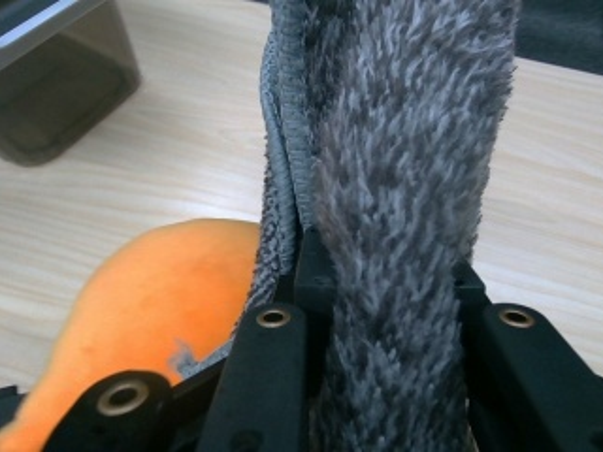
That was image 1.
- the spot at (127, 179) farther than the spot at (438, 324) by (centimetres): 24.1
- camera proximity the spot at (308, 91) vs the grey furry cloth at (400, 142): grey furry cloth at (400, 142)
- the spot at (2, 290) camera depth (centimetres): 27.3
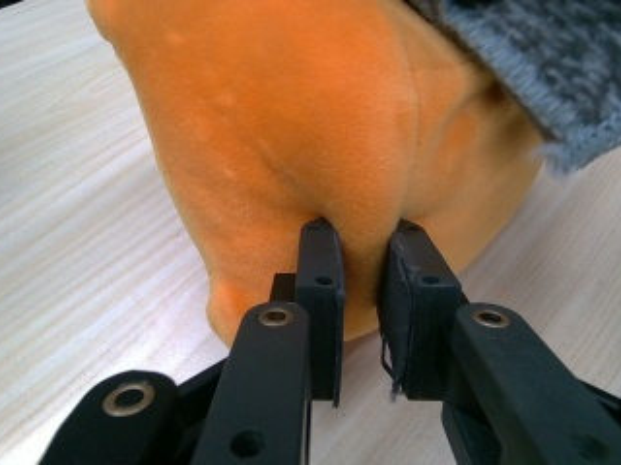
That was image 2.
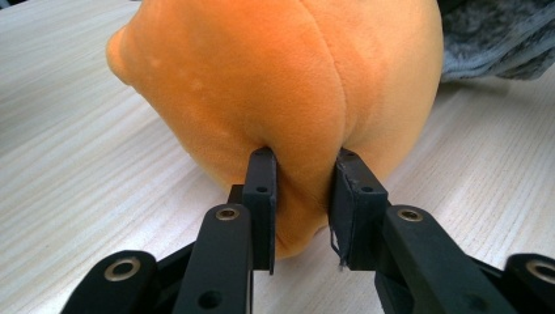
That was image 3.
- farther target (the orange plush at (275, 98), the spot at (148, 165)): spot at (148, 165)
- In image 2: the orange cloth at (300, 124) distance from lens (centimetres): 8.3
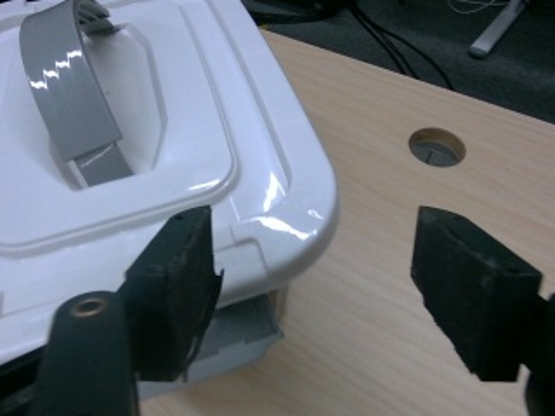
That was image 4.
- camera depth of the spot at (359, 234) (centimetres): 28.4
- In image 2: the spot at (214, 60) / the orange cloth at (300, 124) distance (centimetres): 2.0
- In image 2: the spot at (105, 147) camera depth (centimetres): 21.9
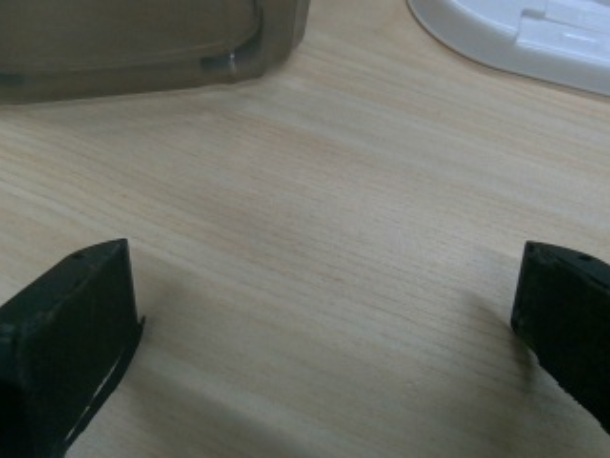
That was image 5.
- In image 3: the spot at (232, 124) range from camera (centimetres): 9.1
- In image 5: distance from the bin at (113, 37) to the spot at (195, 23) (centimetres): 2.9
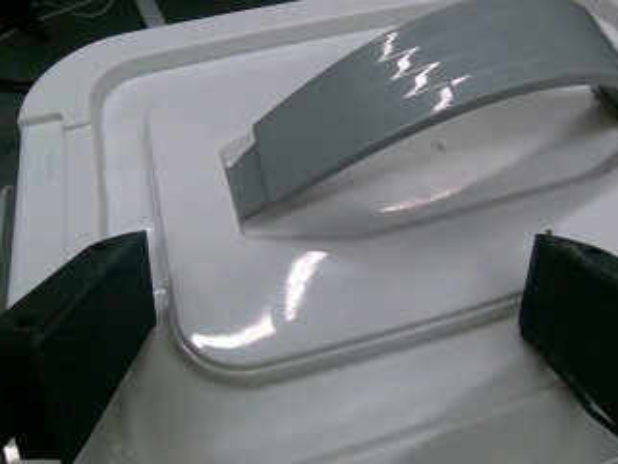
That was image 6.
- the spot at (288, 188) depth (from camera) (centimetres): 10.4
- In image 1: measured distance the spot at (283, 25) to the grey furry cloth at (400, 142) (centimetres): 4.0
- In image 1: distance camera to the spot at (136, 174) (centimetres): 31.4
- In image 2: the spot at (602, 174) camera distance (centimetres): 18.3
